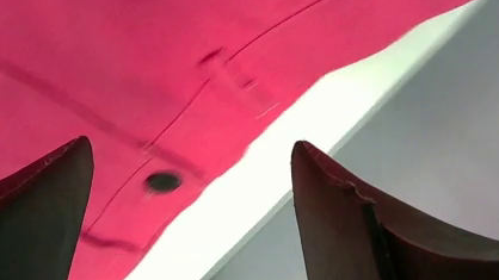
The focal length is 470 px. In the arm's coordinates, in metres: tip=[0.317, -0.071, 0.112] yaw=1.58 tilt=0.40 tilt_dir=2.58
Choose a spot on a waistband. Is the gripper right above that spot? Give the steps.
Waistband: at (303, 44)
Where the gripper would land: (153, 28)
Offset right in the image ≈ 0.082 m
Offset up in the image ≈ -0.017 m
Image right, in the arm's axes = (cos(yaw), sin(yaw)) = (cos(1.58), sin(1.58)) = (-0.009, 1.000)
Image up, in the arm's axes = (-sin(yaw), cos(yaw)) = (-1.000, -0.009)
Move = offset right × image right + offset up × image up = 0.082 × (-0.009, 1.000) + (-0.017) × (-1.000, -0.009) = (0.016, 0.082) m
Target = tip + move = (0.317, -0.071) + (0.016, 0.082) = (0.333, 0.011) m
Distance to move = √(0.016² + 0.082²) = 0.084 m
Lined up (within 0.02 m)? 0.084 ≥ 0.02, so no
